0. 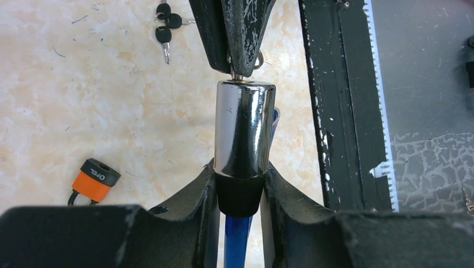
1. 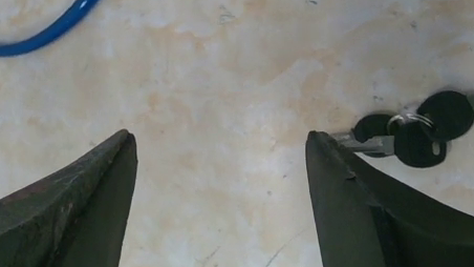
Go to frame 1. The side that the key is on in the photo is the right.
